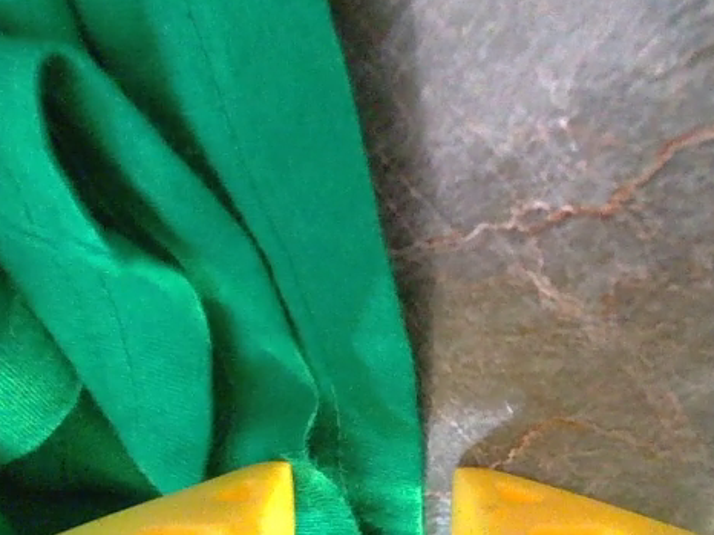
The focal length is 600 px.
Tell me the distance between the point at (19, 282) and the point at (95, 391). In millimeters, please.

21mm.

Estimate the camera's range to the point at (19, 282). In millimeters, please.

87mm.

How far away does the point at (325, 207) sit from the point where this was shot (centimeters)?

7.2cm.

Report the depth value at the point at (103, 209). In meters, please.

0.080m.

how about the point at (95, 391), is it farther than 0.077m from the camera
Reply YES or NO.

YES.

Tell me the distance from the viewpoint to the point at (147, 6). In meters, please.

0.068m.

